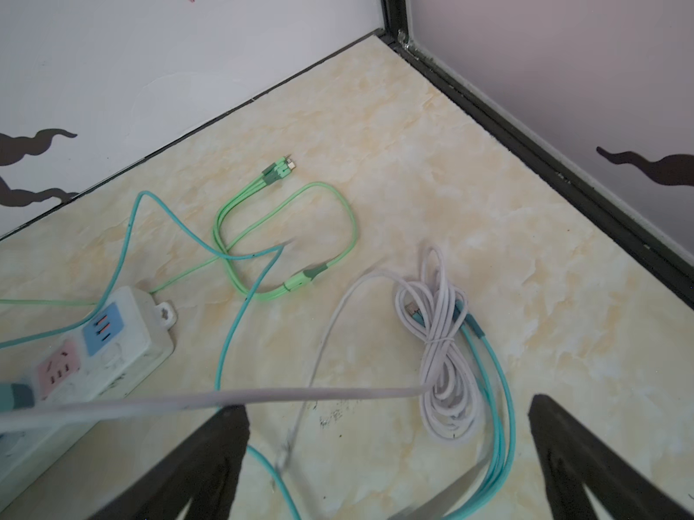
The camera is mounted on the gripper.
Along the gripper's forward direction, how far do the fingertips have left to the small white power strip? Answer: 120 millimetres.
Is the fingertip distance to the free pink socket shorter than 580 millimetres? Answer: Yes.
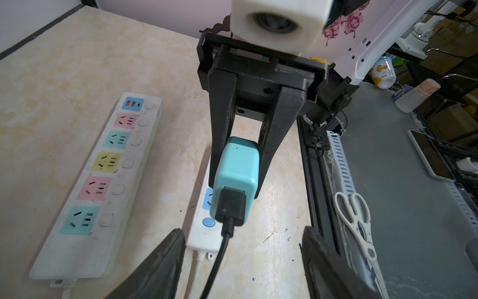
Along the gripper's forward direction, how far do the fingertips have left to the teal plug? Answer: 23 millimetres.
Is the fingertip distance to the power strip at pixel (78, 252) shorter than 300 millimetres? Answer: Yes.
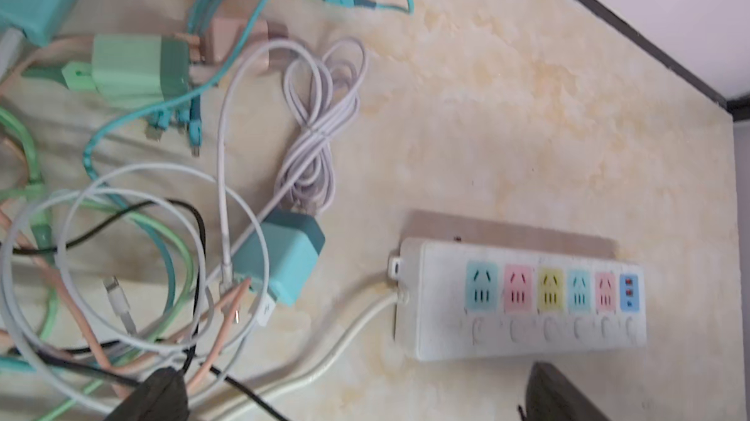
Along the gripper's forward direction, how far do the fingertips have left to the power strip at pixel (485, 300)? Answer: 184 millimetres.
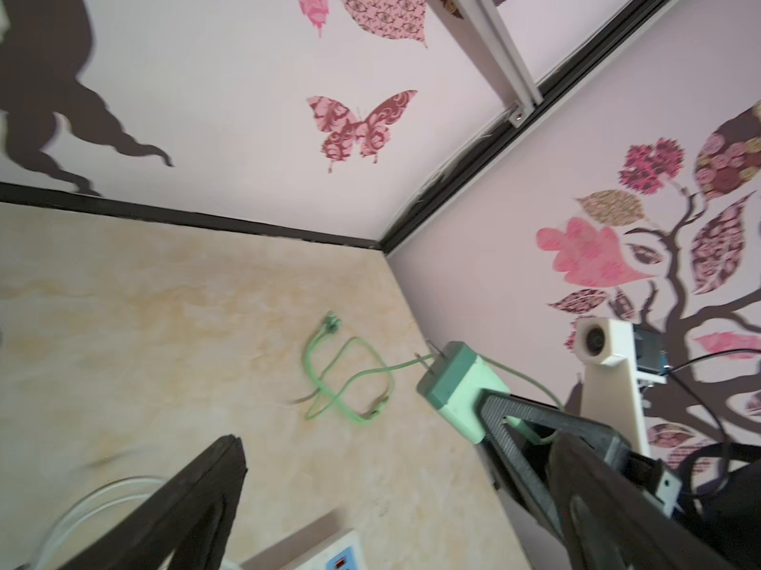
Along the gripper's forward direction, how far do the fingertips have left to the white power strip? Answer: 105 millimetres.
